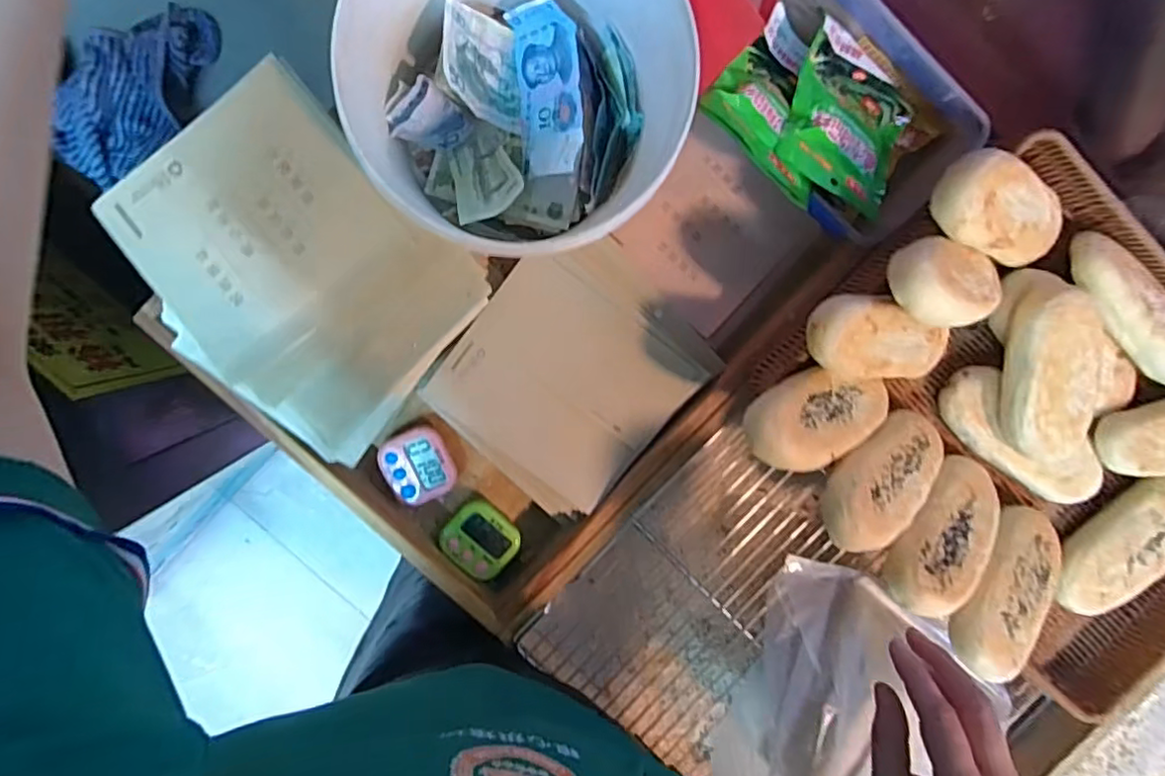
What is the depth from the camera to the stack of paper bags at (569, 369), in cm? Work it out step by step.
Opposite edges: (670, 315), (516, 487)
Real span across the view: about 20.4 cm
Span in pixels = sqrt((670 - 516)^2 + (487 - 315)^2) = 231 px
Focal length: about 620 px
Distance = focal length * real span / span in pixels = 620 * 20.4 / 231 = 54.8 cm
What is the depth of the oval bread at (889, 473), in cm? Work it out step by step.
Opposite edges: (937, 429), (829, 537)
Real span across the view: about 11.7 cm
Span in pixels = sqrt((937 - 829)^2 + (537 - 429)^2) = 153 px
Distance = focal length * real span / span in pixels = 620 * 11.7 / 153 = 47.4 cm
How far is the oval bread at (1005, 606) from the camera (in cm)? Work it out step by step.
Opposite edges: (1049, 519), (972, 672)
Real span across the view: about 13.5 cm
Span in pixels = sqrt((1049 - 972)^2 + (672 - 519)^2) = 171 px
Distance = focal length * real span / span in pixels = 620 * 13.5 / 171 = 48.9 cm
